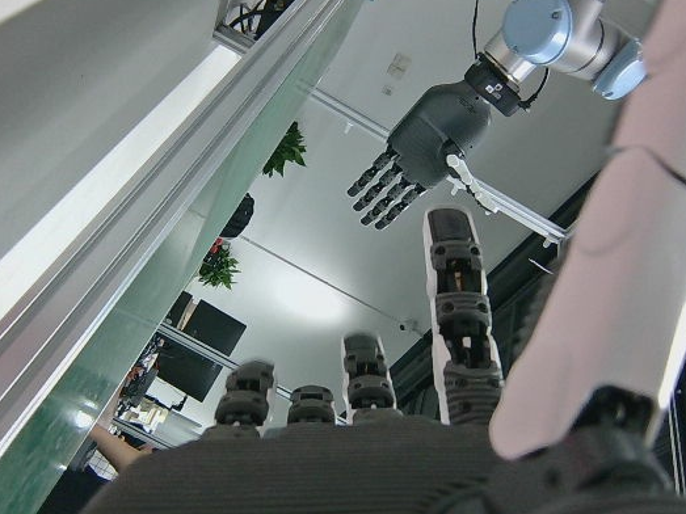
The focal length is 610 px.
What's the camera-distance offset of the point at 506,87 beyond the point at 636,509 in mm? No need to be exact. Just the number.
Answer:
636
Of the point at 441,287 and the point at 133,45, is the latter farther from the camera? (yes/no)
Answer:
yes
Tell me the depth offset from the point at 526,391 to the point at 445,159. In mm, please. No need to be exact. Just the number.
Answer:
630
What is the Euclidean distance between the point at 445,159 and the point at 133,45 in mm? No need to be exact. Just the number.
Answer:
403
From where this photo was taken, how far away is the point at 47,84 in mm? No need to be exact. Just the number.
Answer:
591
